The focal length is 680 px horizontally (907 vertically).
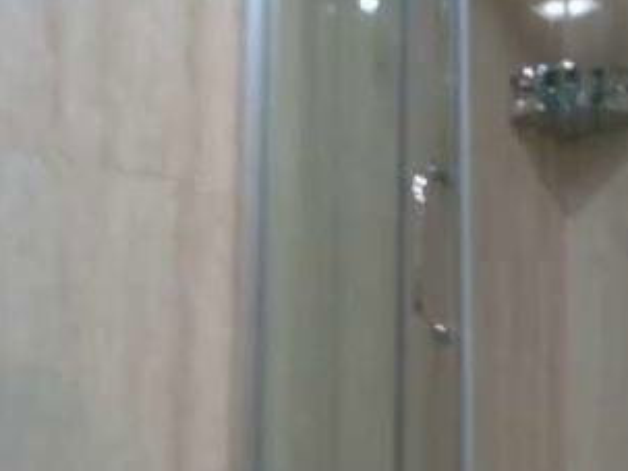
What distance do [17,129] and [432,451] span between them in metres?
0.641

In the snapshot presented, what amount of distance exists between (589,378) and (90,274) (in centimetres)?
102.5

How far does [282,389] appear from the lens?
107.1cm

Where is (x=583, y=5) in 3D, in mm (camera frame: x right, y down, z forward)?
(631, -408, 1529)

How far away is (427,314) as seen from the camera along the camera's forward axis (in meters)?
0.776

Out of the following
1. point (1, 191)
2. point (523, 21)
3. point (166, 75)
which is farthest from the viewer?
point (523, 21)

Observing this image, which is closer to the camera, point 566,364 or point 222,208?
point 222,208

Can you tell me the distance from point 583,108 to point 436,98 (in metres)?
0.783

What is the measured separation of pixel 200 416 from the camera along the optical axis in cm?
105.4

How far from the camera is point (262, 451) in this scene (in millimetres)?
1049

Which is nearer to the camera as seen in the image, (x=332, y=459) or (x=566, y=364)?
(x=332, y=459)

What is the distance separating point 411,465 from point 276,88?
55.2cm

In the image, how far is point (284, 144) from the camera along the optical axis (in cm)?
112.9

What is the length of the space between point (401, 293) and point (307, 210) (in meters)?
0.374

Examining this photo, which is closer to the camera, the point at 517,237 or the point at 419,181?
the point at 419,181

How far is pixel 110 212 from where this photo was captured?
3.384 feet

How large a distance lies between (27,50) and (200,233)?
28.9 cm

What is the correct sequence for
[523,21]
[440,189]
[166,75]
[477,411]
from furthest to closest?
[523,21]
[477,411]
[166,75]
[440,189]

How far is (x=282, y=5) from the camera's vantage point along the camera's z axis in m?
1.157

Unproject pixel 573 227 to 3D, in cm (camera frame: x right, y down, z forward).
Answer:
(60.2, -1.8, 150.3)

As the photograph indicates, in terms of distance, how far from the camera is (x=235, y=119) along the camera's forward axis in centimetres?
113.3

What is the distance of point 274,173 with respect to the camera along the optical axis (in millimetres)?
1116

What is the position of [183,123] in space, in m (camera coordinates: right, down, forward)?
(-0.193, -0.127, 1.097)
